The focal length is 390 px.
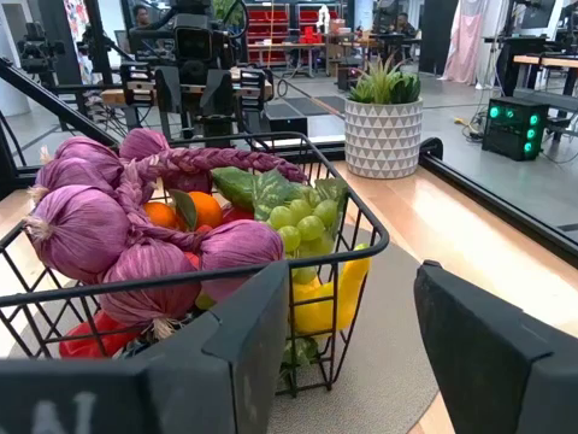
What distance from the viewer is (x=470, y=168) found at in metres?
3.536

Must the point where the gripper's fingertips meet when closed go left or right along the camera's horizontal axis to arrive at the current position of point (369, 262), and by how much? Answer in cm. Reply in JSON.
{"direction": "right", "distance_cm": 3.1}

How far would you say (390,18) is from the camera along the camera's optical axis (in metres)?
4.789

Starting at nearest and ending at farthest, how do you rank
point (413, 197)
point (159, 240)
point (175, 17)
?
point (159, 240)
point (175, 17)
point (413, 197)

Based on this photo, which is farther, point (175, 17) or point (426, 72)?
point (426, 72)

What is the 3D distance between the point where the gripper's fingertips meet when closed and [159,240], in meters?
0.157

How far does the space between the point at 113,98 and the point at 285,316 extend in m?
1.951

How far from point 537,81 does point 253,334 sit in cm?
513.6

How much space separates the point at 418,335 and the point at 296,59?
17.445ft

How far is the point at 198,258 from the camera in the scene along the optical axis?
233 mm

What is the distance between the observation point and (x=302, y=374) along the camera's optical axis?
0.291m

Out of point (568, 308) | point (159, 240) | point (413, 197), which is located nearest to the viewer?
point (159, 240)

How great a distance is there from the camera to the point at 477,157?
3.858 metres

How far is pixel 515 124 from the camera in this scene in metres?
3.863

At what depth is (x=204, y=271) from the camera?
0.196 m

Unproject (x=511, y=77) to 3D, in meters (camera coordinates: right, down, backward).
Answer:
(2.396, -1.499, -3.994)

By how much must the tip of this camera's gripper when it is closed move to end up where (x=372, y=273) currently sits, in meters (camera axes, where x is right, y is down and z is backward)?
(0.072, 0.042, -0.305)

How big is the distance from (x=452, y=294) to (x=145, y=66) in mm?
539

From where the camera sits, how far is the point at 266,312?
0.076 meters

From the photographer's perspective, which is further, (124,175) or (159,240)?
(124,175)

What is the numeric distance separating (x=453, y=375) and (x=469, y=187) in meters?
0.575

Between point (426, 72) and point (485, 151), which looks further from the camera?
point (426, 72)

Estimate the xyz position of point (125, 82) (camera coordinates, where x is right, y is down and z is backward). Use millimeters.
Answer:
(-216, -179, -533)

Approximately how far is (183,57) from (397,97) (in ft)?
1.119

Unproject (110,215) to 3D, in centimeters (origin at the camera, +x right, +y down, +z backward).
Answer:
(-10.2, -0.1, -23.0)

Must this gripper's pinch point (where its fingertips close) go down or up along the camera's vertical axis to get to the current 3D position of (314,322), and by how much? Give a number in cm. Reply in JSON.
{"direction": "down", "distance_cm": 5.0}

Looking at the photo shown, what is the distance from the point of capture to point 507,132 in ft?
12.957
